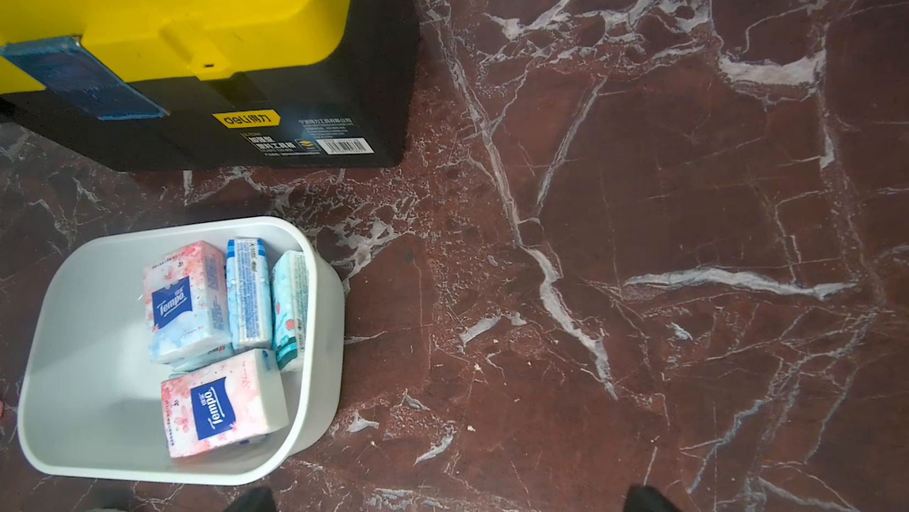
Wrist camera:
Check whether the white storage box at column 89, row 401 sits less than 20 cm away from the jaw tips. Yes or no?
No.
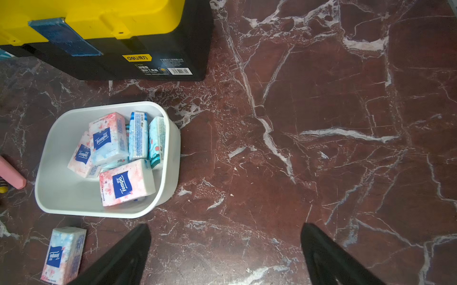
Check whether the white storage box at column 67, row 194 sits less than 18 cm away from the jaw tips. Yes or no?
No.
